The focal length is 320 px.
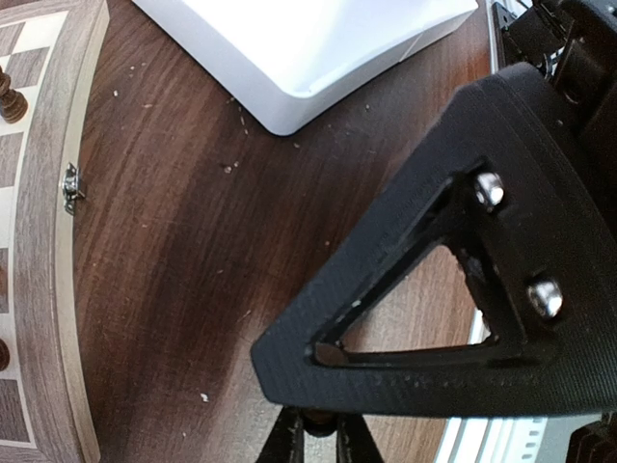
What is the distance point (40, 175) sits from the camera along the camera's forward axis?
11.6 cm

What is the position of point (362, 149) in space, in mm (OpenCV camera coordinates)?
(30, -60, 204)

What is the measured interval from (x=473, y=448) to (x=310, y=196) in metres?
0.212

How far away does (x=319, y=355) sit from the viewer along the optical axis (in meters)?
0.066

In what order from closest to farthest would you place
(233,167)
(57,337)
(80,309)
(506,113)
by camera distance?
(506,113), (57,337), (80,309), (233,167)

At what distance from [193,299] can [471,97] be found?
147mm

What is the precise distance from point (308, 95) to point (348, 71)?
0.109 ft

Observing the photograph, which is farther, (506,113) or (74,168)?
(74,168)

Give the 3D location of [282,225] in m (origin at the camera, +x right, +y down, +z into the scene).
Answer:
(-0.019, -0.009, 0.176)

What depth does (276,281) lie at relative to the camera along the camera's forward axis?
0.169m

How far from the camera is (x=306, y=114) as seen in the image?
169 mm

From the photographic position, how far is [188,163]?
0.165 meters

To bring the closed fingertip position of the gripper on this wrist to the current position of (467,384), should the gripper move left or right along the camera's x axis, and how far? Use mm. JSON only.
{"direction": "right", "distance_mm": 24}

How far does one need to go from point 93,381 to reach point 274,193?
141 millimetres

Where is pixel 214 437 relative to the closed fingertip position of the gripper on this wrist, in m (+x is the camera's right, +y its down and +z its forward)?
(-0.054, 0.048, 0.048)

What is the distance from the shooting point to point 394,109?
0.221 meters

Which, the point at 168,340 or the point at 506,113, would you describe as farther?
the point at 168,340

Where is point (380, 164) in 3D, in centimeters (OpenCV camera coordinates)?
(4.1, -5.0, 20.6)

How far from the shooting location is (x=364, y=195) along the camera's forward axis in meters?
0.197

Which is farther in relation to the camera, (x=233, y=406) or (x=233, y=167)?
(x=233, y=167)

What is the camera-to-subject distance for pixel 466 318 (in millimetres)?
204

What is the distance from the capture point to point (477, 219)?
2.14 inches

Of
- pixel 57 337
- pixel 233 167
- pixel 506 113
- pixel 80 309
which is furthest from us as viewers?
pixel 233 167

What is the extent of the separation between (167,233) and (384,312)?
12.8cm

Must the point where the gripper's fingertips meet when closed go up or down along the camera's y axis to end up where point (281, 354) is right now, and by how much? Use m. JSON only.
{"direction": "up", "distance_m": 0.028}

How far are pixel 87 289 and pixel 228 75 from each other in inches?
5.44

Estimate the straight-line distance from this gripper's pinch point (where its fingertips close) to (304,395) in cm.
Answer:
3.6
